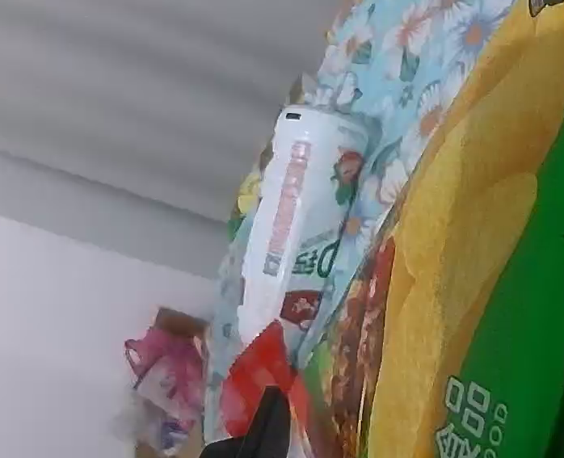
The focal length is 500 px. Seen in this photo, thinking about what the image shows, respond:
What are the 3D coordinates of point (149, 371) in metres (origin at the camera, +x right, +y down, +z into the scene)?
(-0.405, 0.414, 1.414)

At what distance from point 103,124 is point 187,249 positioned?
44.5 cm

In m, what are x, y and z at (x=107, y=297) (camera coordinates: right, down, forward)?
(-0.518, 0.189, 1.398)

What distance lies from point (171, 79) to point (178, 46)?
0.096 meters

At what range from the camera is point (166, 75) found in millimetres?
1211

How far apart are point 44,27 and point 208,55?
445 mm

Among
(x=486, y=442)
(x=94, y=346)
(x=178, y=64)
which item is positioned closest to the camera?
(x=486, y=442)

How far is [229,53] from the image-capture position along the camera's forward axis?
3.836 feet

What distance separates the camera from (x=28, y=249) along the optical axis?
129.6cm

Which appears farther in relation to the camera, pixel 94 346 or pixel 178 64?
pixel 94 346

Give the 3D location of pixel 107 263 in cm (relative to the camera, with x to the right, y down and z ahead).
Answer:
(-49.5, 8.8, 134.8)

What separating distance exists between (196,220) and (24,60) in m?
0.727

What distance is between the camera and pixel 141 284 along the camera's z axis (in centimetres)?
139.2

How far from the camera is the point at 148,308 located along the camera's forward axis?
1433mm

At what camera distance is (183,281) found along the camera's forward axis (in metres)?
1.398

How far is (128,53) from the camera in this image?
1.164 meters

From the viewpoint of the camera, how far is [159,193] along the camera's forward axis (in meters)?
1.495

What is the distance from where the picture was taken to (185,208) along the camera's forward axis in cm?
153.9

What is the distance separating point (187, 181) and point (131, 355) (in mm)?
560

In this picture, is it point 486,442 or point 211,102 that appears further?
point 211,102

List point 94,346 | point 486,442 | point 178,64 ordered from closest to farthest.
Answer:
point 486,442
point 178,64
point 94,346

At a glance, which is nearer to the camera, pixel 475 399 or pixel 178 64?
pixel 475 399

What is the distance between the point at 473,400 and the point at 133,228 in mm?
1461
